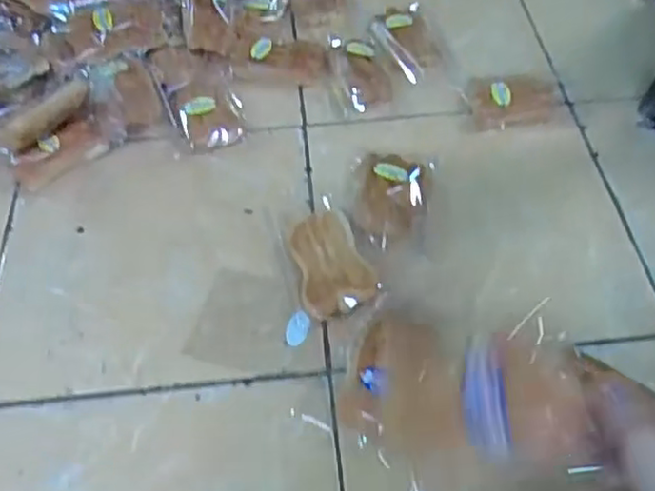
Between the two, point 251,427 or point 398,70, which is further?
point 398,70

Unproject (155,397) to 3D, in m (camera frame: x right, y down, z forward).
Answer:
(-0.191, 0.169, 0.747)

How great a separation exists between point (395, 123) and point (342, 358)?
0.42 m

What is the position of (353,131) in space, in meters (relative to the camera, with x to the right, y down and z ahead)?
(0.040, -0.173, 1.017)

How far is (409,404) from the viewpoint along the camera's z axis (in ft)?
2.35

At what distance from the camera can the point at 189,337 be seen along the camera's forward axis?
31.34 inches

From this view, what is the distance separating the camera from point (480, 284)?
0.77 m

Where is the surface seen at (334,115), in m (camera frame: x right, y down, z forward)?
(0.011, -0.202, 1.041)

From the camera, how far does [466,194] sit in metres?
0.90

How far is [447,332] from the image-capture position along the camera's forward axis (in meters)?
0.75

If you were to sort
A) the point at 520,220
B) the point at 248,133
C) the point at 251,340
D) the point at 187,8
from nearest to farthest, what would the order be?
1. the point at 251,340
2. the point at 520,220
3. the point at 248,133
4. the point at 187,8

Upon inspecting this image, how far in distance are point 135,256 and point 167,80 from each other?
329 mm

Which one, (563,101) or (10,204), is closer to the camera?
(10,204)

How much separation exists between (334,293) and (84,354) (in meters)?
0.30

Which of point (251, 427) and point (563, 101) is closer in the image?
point (251, 427)

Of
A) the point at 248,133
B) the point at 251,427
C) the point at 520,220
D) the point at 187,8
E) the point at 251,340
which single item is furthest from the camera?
the point at 187,8

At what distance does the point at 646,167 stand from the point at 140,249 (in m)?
0.72

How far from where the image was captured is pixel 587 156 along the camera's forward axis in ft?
3.21

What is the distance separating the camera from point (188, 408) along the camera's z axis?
2.403 feet

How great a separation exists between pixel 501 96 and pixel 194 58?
495mm

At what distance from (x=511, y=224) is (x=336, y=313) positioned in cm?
27.5

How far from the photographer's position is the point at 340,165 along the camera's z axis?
970mm

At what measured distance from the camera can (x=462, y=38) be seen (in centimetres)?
113.1
